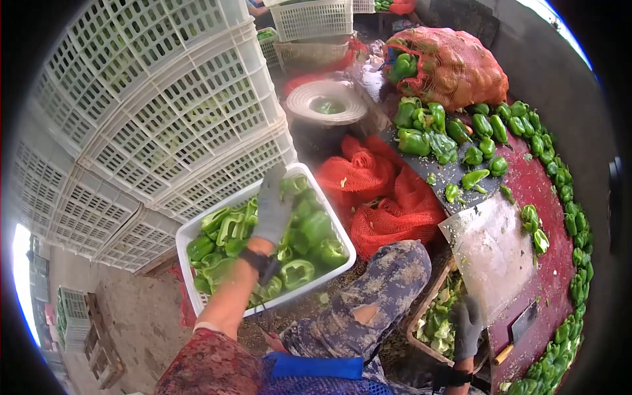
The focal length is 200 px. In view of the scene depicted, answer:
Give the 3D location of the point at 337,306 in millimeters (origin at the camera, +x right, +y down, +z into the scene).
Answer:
(41, 183, 344)

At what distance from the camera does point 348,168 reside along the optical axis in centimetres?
69.1

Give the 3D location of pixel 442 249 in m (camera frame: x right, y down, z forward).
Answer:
(0.384, 0.123, 0.515)

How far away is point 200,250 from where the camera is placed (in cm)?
57.7

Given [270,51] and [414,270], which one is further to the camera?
[270,51]

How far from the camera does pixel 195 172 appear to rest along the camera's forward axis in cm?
47.4

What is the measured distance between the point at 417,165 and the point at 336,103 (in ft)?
1.45

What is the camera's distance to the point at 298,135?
0.86 metres

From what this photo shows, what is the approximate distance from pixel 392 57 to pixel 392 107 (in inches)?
8.02

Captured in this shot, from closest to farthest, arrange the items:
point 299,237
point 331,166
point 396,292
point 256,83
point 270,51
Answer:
point 396,292 < point 256,83 < point 299,237 < point 331,166 < point 270,51

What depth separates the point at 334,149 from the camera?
812mm

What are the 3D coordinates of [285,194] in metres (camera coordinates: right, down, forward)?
(-0.063, -0.029, 0.428)

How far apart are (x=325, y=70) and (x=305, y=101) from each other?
487 mm

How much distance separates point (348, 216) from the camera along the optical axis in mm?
795

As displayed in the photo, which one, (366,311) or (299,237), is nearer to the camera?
(366,311)

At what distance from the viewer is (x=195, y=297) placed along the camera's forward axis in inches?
20.01

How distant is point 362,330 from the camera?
304 millimetres

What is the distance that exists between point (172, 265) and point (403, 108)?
117.0 cm

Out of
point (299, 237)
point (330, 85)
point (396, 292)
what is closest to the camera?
point (396, 292)

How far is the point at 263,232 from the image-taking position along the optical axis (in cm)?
39.8

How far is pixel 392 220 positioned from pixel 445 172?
0.774ft

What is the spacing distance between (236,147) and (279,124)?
127 mm

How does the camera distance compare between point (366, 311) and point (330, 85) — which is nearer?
point (366, 311)
